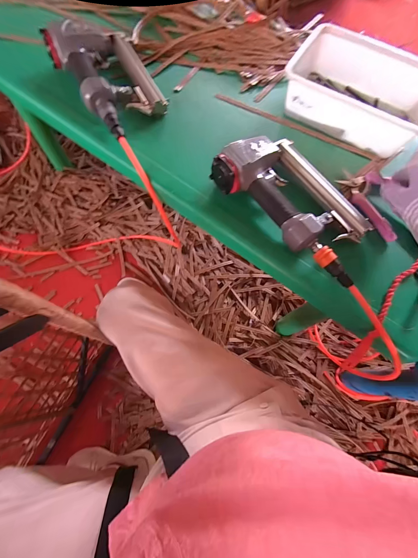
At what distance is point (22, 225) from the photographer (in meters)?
0.913

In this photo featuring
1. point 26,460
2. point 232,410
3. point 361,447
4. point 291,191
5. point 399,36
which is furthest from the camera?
point 399,36

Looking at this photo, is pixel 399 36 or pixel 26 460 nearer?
pixel 26 460

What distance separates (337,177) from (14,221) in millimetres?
1063

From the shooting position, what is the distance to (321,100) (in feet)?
1.491

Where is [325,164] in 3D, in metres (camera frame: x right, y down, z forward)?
(0.225, -0.221, 0.475)

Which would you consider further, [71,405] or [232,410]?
[71,405]

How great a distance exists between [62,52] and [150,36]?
211mm

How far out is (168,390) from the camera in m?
0.375

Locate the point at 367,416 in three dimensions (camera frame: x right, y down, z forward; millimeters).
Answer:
(473, 410, 735)

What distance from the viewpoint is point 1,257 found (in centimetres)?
86.9

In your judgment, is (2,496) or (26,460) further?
(26,460)

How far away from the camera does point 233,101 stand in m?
0.503

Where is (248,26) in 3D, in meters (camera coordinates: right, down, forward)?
(0.095, -0.610, 0.597)

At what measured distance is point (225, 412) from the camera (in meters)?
0.351

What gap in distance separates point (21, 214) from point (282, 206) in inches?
38.79

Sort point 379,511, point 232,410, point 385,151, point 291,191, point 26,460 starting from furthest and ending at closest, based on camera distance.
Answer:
point 26,460, point 385,151, point 291,191, point 232,410, point 379,511

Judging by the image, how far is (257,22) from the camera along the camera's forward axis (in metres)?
0.604

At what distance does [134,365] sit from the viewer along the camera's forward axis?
390mm

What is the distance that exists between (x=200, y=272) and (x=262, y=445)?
25.85 inches

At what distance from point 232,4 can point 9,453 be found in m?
1.200

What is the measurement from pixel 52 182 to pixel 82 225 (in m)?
0.212

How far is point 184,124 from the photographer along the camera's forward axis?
0.477 m
